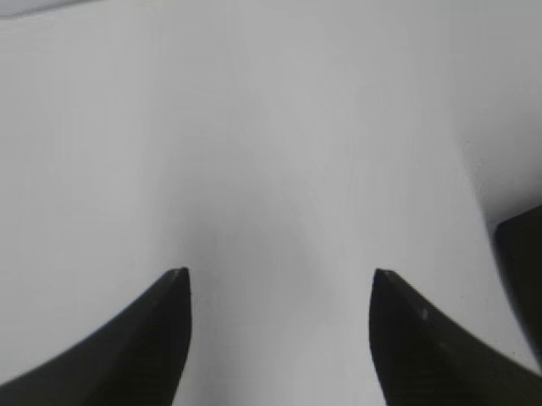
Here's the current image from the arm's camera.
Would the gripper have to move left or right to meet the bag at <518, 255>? right
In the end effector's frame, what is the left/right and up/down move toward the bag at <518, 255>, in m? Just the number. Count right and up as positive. [0.168, -0.072]
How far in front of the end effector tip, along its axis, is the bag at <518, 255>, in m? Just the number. 0.159
